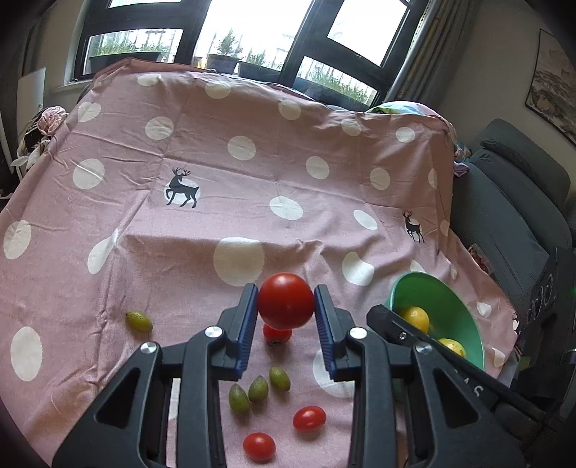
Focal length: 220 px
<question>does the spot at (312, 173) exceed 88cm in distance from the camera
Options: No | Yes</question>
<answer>No</answer>
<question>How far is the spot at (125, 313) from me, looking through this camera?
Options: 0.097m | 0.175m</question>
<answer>0.175m</answer>
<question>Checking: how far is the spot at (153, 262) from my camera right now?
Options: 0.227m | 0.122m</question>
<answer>0.227m</answer>
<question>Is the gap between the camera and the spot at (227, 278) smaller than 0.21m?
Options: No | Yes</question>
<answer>No</answer>
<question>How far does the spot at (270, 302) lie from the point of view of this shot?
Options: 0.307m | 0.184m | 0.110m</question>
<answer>0.110m</answer>
